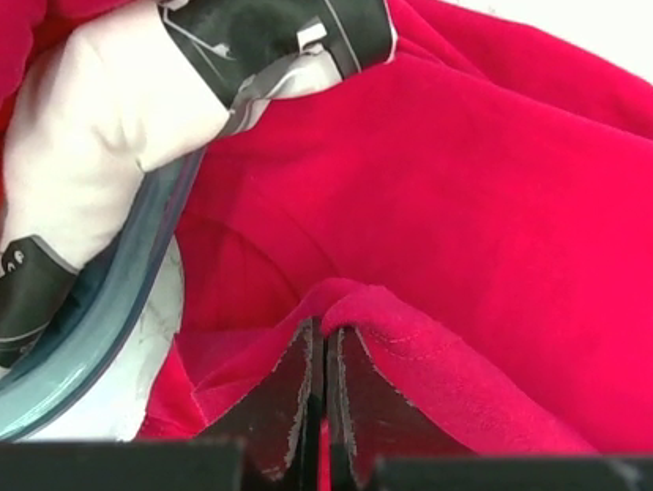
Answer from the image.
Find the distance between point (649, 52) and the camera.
roughly 0.332 m

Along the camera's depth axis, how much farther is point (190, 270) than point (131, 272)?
roughly 0.081 m

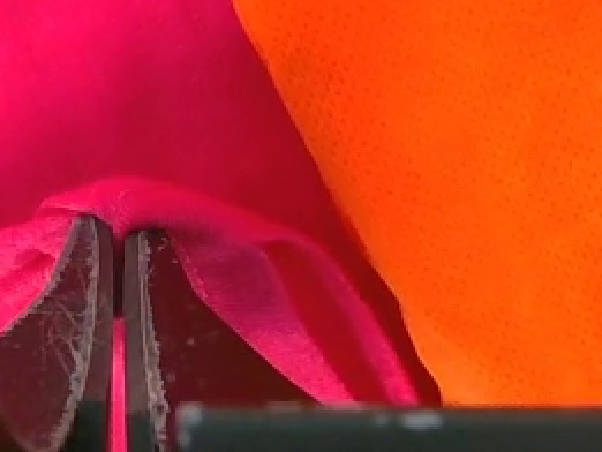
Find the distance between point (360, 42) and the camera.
roughly 0.130 m

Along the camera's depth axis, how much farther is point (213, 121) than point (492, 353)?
roughly 0.047 m

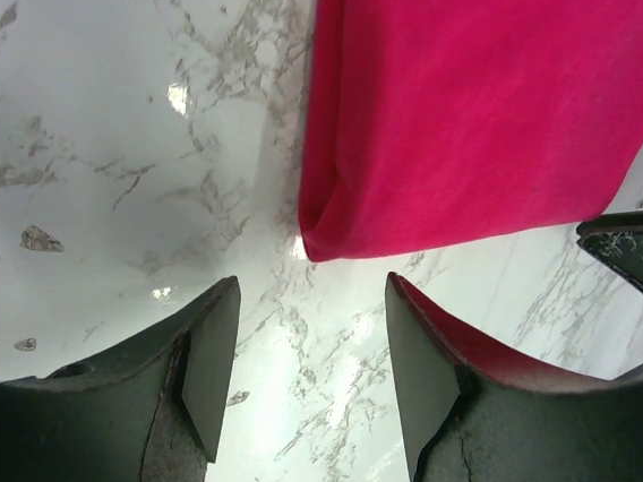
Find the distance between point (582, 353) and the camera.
roughly 0.426 m

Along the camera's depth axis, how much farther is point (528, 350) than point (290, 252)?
roughly 0.175 m

